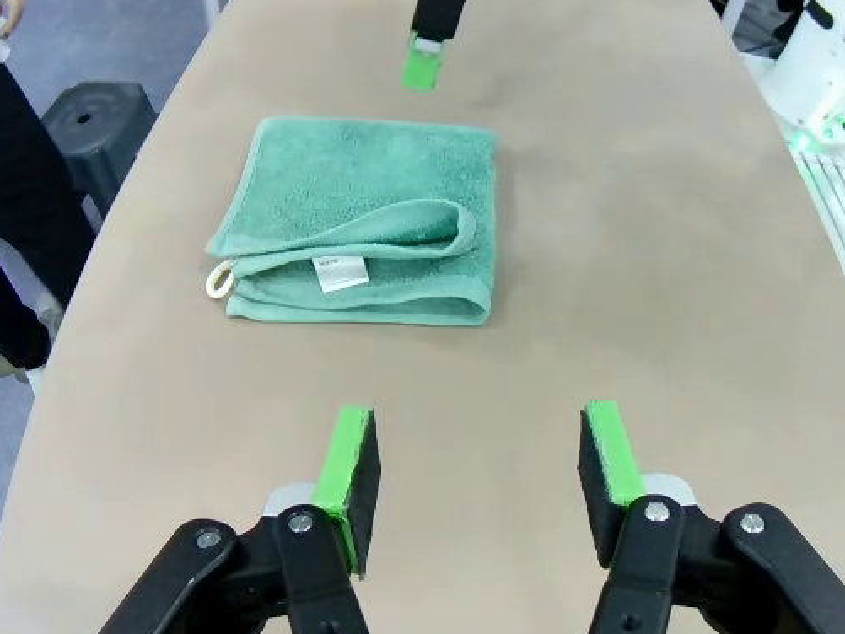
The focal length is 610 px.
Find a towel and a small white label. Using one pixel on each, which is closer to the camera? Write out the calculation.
Towel: at (407, 169), depth ≈ 47.1 cm
Small white label: at (336, 270), depth ≈ 39.9 cm
Comparison: 39.9 < 47.1
Answer: small white label
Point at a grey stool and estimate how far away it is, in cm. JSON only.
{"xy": [100, 122], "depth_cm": 113.1}
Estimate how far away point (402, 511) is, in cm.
31.3
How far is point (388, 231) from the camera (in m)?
0.398
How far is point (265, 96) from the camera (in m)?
0.512
